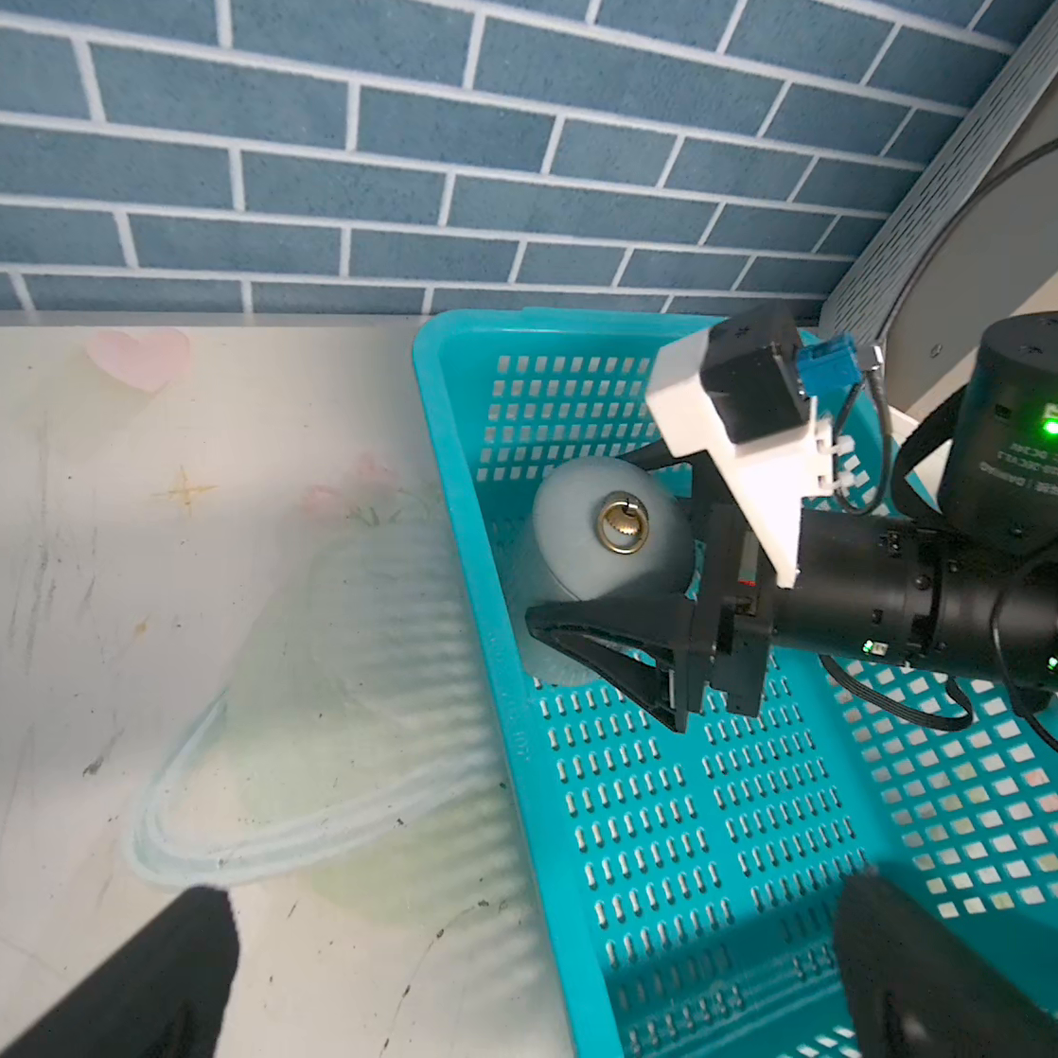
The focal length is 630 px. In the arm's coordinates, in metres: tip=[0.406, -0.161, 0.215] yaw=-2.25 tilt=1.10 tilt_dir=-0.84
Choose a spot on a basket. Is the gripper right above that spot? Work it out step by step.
Basket: at (696, 838)
Spot straight below the gripper: (383, 962)
Error right in the image ≈ 0.147 m
Error up in the image ≈ 0.049 m
Image right, in the arm's axes = (cos(yaw), sin(yaw)) = (cos(-2.25), sin(-2.25)) = (-0.628, -0.778)
Image up, in the arm's axes = (-sin(yaw), cos(yaw)) = (0.778, -0.628)
Move = error right * image right + error up * image up = 0.147 * (-0.628, -0.778) + 0.049 * (0.778, -0.628) = (-0.054, -0.145) m
New position = tip + move = (0.406, -0.161) + (-0.054, -0.145) = (0.352, -0.306) m
Length of the move = sqrt((-0.054)^2 + (-0.145)^2) = 0.155 m
Lined up (within 0.02 m)? 0.155 >= 0.02, so no
